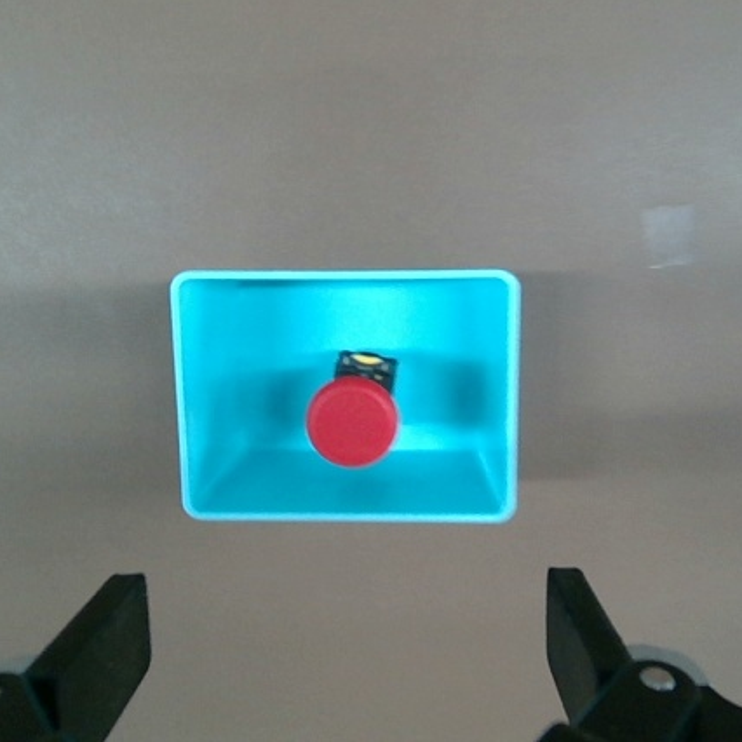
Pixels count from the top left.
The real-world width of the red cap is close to 3.7cm.
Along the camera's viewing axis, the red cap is 27.5cm out.
